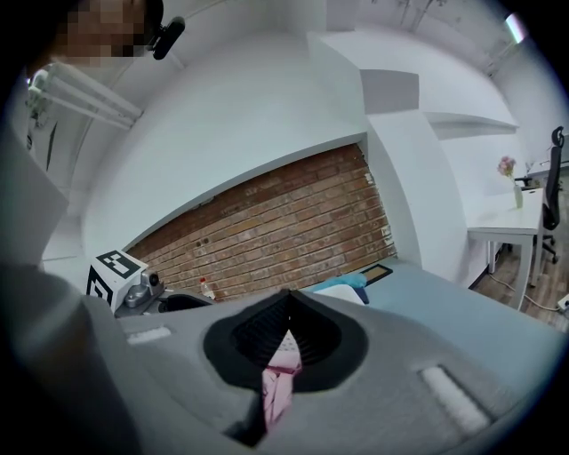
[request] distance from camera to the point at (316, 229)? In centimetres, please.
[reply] Depth: 70.5 cm.
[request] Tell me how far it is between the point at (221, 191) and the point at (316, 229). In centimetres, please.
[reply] The distance is about 56.7 cm.
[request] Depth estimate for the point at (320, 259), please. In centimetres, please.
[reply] The camera is 70.2 cm from the point at (320, 259).
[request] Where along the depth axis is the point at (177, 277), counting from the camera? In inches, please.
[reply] It's 32.3 in away.
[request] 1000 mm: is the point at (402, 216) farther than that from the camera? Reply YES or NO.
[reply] NO.
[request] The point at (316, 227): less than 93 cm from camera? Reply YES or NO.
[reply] YES.
